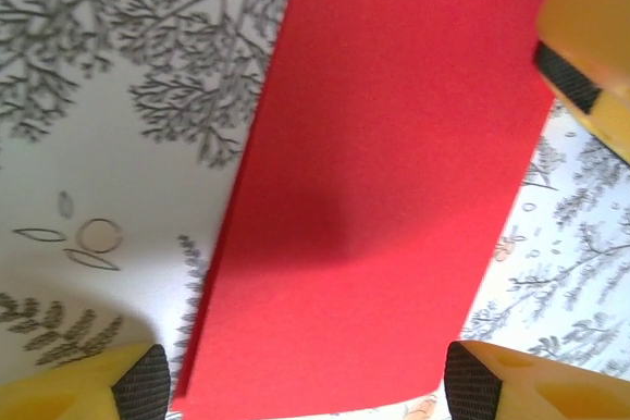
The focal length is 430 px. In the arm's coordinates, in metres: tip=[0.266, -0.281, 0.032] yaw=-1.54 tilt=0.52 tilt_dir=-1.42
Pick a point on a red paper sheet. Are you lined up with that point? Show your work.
Red paper sheet: at (405, 107)
Spot straight below the gripper: (277, 325)
Error right in the image ≈ 0.038 m
Error up in the image ≈ 0.050 m
Image right, in the arm's axes = (cos(yaw), sin(yaw)) = (cos(-1.54), sin(-1.54)) = (0.031, -1.000)
Image up, in the arm's axes = (-sin(yaw), cos(yaw)) = (1.000, 0.031)
Move = error right × image right + error up × image up = 0.038 × (0.031, -1.000) + 0.050 × (1.000, 0.031) = (0.051, -0.036) m
Goal = tip + move = (0.266, -0.281) + (0.051, -0.036) = (0.317, -0.317) m
Distance to move = √(0.051² + (-0.036)²) = 0.062 m
Lined up (within 0.02 m)? 0.062 ≥ 0.02, so no
